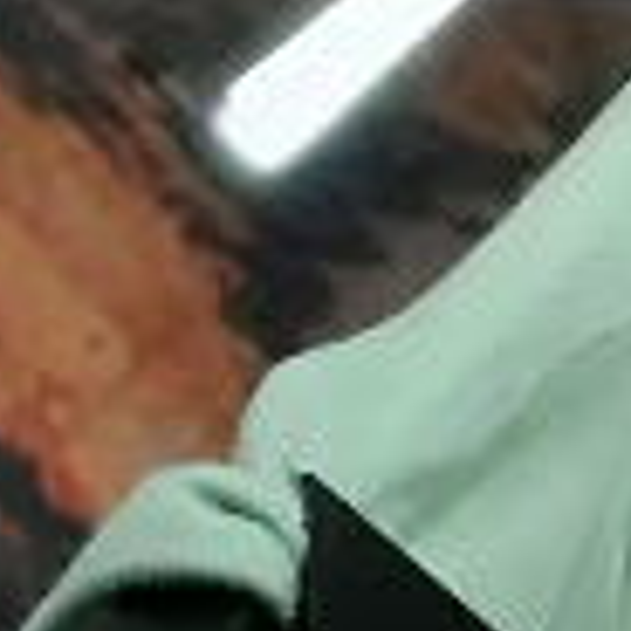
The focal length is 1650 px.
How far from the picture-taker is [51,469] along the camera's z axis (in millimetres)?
671

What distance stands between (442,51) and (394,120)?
7.2 centimetres

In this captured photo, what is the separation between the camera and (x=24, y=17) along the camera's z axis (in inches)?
31.37

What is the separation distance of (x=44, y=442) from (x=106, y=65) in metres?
0.219

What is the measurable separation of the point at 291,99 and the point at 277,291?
12.4 cm

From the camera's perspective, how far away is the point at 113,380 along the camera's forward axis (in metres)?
0.709

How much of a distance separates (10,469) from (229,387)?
0.380 ft

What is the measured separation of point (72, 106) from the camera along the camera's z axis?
78.0 centimetres

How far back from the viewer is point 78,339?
0.712m

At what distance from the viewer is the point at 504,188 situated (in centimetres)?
89.0

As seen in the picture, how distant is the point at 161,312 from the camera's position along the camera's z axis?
740 millimetres

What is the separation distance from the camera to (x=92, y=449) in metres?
0.686

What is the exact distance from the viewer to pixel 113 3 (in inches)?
32.77

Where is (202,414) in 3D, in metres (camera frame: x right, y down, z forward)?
(-0.049, 0.044, 0.721)

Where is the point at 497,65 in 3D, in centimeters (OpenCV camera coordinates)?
(10.4, -14.3, 94.0)

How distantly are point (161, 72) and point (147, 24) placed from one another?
0.031m

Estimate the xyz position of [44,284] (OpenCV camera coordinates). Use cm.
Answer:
(-11.9, -1.4, 71.9)

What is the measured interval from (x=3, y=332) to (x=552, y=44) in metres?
0.422
